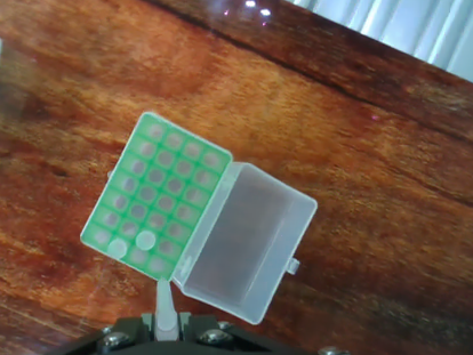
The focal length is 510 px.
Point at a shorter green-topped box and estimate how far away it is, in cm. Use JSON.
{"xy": [198, 219], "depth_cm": 43.4}
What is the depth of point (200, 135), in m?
0.567
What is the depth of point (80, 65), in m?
0.568
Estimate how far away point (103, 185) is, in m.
0.570
